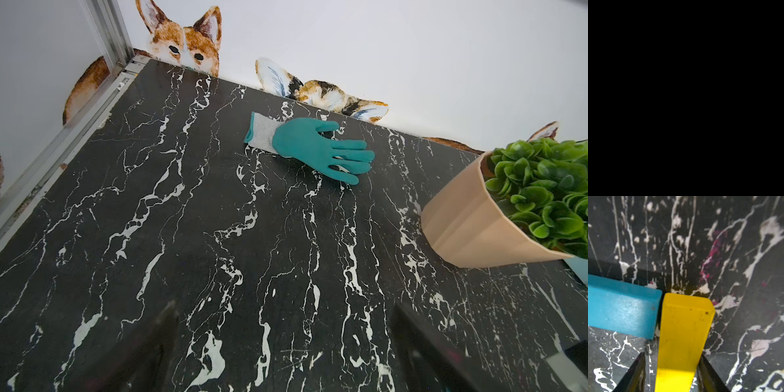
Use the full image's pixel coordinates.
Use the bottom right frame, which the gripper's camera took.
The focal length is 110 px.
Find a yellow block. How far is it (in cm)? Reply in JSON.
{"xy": [683, 331], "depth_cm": 6.7}
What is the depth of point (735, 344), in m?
0.087
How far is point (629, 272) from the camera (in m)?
0.071
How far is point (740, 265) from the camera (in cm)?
6.3
